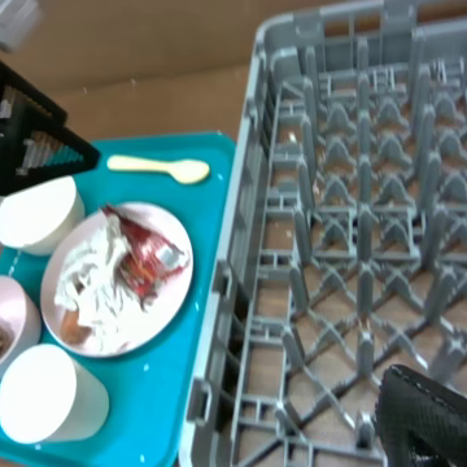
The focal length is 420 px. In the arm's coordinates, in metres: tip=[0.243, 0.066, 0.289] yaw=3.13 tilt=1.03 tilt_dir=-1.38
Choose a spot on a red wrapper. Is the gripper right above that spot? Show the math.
Red wrapper: at (152, 261)
Spot straight below the gripper: below the picture
Gap right in the picture ≈ -0.127 m
Gap up in the picture ≈ 0.205 m
Picture right, in the arm's axes = (cos(yaw), sin(yaw)) = (cos(3.13), sin(3.13)) = (-1.000, 0.012)
Picture up, in the arm's axes = (-sin(yaw), cos(yaw)) = (-0.012, -1.000)
Move = gap right * picture right + gap up * picture up = -0.127 * (-1.000, 0.012) + 0.205 * (-0.012, -1.000) = (0.125, -0.207) m
Target = tip + move = (0.243, 0.066) + (0.125, -0.207) = (0.368, -0.141) m
Distance to move = sqrt(0.125^2 + (-0.207)^2) = 0.242 m
Lined up (within 0.02 m)? 0.242 >= 0.02, so no
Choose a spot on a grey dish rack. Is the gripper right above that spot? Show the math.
Grey dish rack: at (406, 248)
Spot straight below the gripper: below the picture
Gap right in the picture ≈ 0.128 m
Gap up in the picture ≈ 0.179 m
Picture right, in the arm's axes = (cos(yaw), sin(yaw)) = (cos(3.13), sin(3.13)) = (-1.000, 0.012)
Picture up, in the arm's axes = (-sin(yaw), cos(yaw)) = (-0.012, -1.000)
Move = gap right * picture right + gap up * picture up = 0.128 * (-1.000, 0.012) + 0.179 * (-0.012, -1.000) = (-0.130, -0.177) m
Target = tip + move = (0.243, 0.066) + (-0.130, -0.177) = (0.113, -0.111) m
Distance to move = sqrt((-0.130)^2 + (-0.177)^2) = 0.220 m
Lined up (within 0.02 m)? 0.220 >= 0.02, so no
